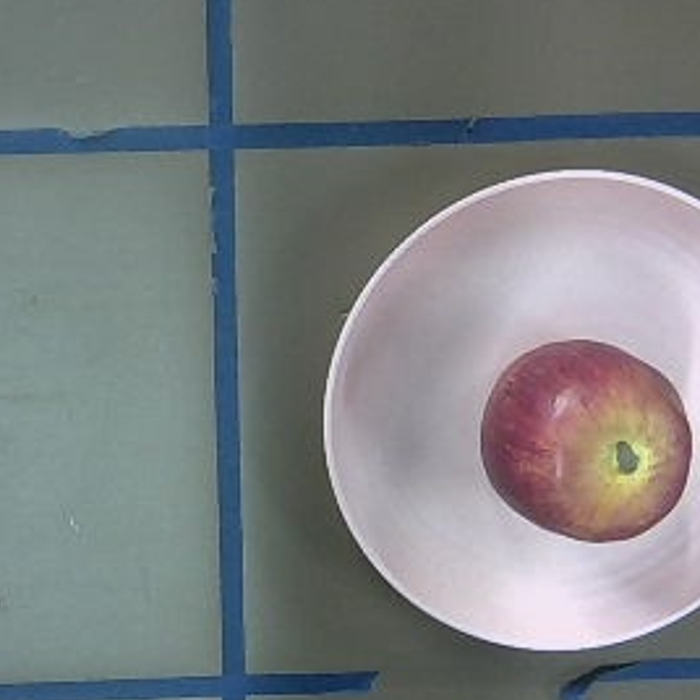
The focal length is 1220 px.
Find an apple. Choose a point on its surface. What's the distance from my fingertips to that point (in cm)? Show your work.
Where the fingertips would meet: at (351, 650), depth ≈ 15.9 cm
Apple: at (583, 445), depth ≈ 43.7 cm
Forward = object depth - fingertip depth = 43.7 - 15.9 = 27.8 cm
Right of the fingertips ≈ 10.3 cm
Down from the fingertips ≈ -0.6 cm
Total distance = sqrt(forward^2 + right^2 + down^2) = sqrt(27.8^2 + 10.3^2 + (-0.6)^2) = 29.7 cm
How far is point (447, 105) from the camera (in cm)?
48.8
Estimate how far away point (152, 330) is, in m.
0.501
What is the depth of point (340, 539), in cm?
52.0
